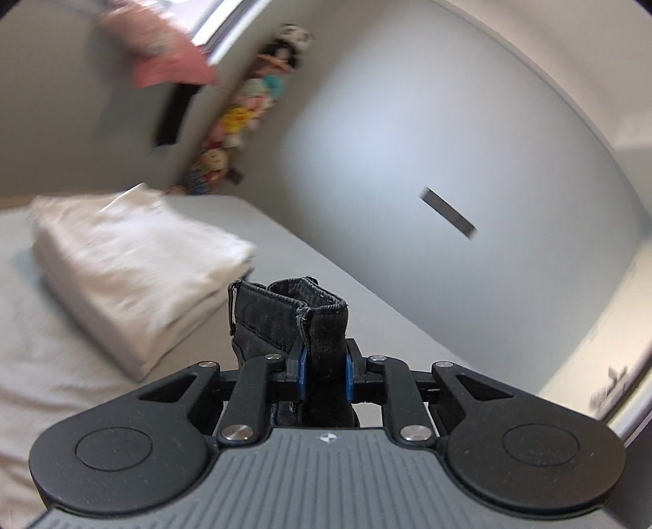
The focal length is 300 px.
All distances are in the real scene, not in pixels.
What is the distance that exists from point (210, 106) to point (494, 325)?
95.56 inches

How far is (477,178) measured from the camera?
5.689 ft

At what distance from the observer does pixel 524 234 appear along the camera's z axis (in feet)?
5.735

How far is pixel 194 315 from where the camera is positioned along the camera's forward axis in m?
0.404

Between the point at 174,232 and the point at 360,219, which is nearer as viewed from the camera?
the point at 174,232

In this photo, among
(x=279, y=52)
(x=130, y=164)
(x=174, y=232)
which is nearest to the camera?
(x=174, y=232)

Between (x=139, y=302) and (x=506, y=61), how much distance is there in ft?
7.833

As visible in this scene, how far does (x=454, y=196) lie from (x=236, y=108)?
1.508 m

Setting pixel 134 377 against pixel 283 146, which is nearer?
pixel 134 377

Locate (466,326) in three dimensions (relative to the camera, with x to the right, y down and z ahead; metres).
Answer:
(0.989, 0.396, 1.958)

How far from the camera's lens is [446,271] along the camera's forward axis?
1.909 m

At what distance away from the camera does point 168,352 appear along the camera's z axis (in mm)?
386

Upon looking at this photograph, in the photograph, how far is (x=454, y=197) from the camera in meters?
1.796

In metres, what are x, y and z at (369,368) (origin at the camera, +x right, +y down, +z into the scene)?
(0.015, 0.035, 0.105)

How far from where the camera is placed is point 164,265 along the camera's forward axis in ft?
1.284

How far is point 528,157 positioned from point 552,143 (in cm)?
25.6

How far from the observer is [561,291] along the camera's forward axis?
176.4 centimetres

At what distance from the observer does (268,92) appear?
5.498 feet

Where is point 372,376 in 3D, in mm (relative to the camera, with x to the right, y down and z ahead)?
(16, 37, 100)

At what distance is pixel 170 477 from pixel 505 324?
7.587 ft

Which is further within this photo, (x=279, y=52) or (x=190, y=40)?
(x=279, y=52)

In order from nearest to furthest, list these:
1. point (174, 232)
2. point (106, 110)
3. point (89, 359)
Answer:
point (89, 359) < point (174, 232) < point (106, 110)

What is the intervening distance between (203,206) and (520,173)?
1906 mm
